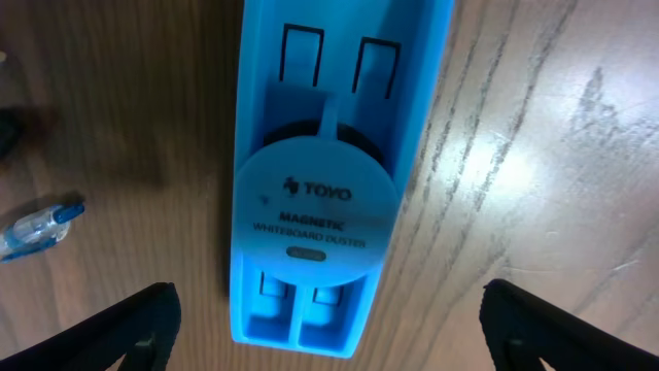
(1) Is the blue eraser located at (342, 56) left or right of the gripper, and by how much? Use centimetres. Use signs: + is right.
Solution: +0.5
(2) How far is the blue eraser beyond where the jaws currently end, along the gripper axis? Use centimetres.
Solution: 3.3
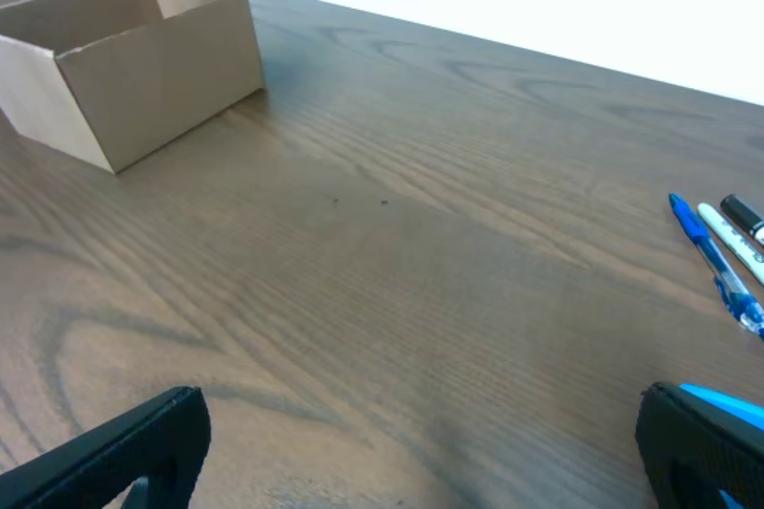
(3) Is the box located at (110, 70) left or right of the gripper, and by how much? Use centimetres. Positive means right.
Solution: -23.3
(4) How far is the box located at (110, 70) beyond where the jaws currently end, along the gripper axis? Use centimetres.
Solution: 29.7
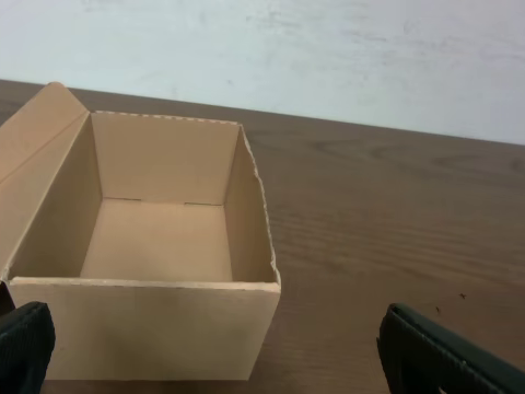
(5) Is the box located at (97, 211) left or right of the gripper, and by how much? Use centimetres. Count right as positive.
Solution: -11.4
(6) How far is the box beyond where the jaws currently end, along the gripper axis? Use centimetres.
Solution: 23.6
